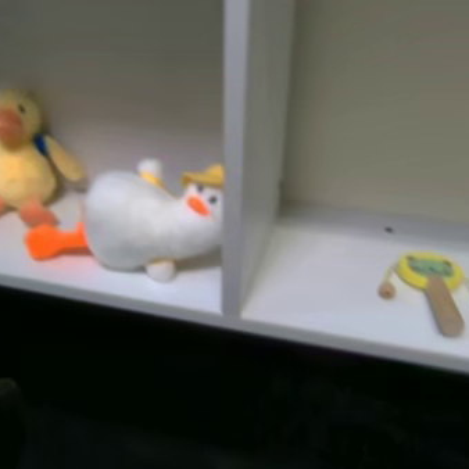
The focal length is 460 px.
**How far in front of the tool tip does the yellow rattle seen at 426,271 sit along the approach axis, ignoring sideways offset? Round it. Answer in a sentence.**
The remaining forward travel before the fingers are even with the yellow rattle seen at 426,271 is 24cm.

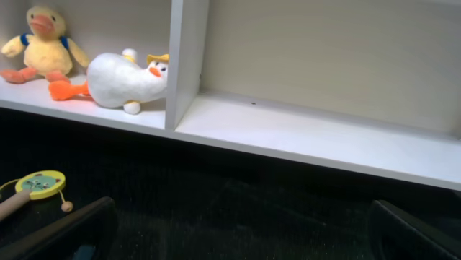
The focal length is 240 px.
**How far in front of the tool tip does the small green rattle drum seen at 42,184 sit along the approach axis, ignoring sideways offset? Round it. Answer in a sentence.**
The remaining forward travel before the fingers are even with the small green rattle drum seen at 42,184 is 15cm.

